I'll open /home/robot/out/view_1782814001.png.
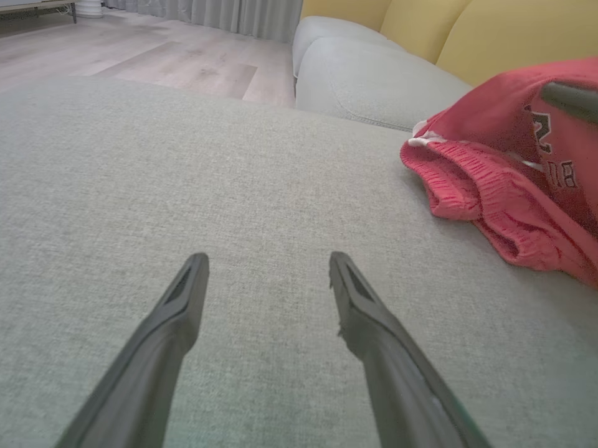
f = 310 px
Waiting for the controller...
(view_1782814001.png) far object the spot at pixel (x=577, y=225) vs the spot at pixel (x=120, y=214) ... spot at pixel (x=577, y=225)
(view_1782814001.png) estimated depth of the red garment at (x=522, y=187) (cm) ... 21.1
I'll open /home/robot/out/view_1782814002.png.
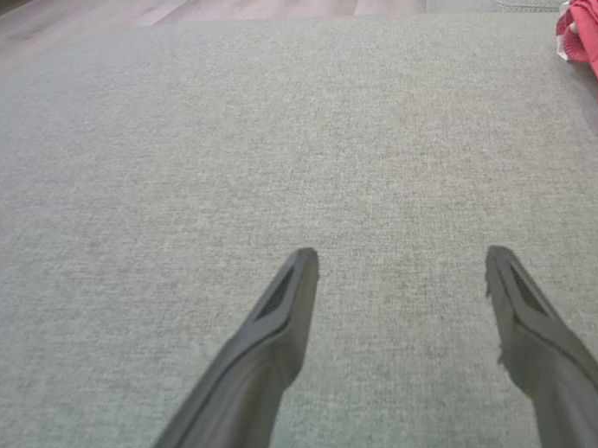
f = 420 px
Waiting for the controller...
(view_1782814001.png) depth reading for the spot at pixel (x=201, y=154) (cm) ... 24.5
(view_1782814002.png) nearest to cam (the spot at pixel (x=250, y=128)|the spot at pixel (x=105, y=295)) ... spot at pixel (x=105, y=295)
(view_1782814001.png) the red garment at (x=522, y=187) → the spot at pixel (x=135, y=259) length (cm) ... 24.4
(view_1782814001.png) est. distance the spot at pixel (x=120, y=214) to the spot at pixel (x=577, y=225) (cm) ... 28.5
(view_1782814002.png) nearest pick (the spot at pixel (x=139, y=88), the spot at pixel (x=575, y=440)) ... spot at pixel (x=575, y=440)
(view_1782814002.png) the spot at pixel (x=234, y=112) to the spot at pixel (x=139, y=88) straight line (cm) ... 8.7
